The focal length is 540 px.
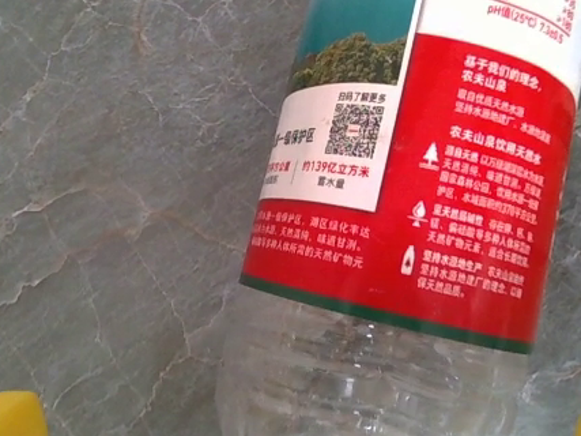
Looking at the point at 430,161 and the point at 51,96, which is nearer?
the point at 430,161

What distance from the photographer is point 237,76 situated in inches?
6.43

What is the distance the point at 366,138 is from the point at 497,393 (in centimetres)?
5.4

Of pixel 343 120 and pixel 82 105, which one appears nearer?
pixel 343 120

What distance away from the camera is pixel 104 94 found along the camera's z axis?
16.5cm

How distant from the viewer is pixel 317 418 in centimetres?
9.9

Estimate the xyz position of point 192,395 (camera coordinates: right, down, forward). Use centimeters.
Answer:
(-2.8, 5.1, 15.3)

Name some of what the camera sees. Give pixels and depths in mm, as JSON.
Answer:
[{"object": "red-label bottle", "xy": [418, 164], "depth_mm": 97}]

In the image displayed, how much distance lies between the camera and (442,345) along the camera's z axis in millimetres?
95

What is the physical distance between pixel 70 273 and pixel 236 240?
5.0cm

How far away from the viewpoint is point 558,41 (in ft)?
0.34

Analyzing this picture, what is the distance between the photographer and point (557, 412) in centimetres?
14.7

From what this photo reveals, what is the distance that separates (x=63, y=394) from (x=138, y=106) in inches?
3.45

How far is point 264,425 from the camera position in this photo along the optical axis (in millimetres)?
104

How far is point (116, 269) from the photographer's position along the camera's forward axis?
0.16m

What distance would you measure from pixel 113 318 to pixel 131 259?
18 mm

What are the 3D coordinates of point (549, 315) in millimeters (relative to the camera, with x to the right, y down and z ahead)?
(74, 28, 150)
